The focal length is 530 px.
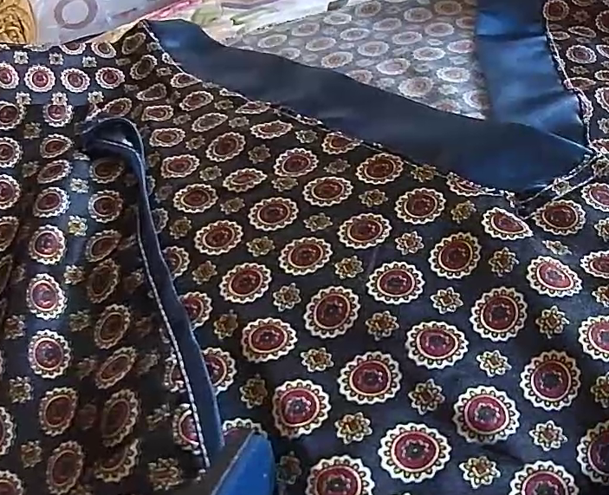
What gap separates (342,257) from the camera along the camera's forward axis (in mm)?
156

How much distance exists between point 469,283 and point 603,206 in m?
0.056

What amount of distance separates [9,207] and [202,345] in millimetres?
111

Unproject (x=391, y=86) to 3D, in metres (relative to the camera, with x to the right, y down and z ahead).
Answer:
(0.036, -0.071, 0.224)

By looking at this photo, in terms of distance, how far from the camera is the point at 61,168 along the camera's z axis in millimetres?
200

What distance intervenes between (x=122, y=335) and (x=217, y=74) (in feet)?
0.496

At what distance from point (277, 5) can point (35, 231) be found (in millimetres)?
1019

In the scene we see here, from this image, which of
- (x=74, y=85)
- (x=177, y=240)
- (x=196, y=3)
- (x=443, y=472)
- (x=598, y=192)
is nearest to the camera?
(x=443, y=472)

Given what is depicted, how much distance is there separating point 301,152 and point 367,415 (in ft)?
0.361

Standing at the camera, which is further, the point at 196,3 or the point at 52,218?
the point at 196,3

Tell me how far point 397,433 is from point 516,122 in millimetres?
132

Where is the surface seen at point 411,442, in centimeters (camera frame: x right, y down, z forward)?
(2.3, 4.3, 11.0)

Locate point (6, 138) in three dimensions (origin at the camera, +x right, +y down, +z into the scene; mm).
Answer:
(-133, -48, 202)

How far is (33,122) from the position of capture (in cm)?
21.3

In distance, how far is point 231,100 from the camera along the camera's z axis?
9.24 inches

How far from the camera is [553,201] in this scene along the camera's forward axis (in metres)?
0.154

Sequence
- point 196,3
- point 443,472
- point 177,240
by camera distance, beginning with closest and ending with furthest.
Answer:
point 443,472, point 177,240, point 196,3

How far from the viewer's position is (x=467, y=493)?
0.323ft

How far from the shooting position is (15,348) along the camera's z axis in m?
0.150

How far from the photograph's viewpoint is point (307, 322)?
0.466 ft

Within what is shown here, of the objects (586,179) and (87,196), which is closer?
(586,179)

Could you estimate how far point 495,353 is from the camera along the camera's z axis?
0.400 feet

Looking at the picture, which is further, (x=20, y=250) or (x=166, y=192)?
(x=166, y=192)
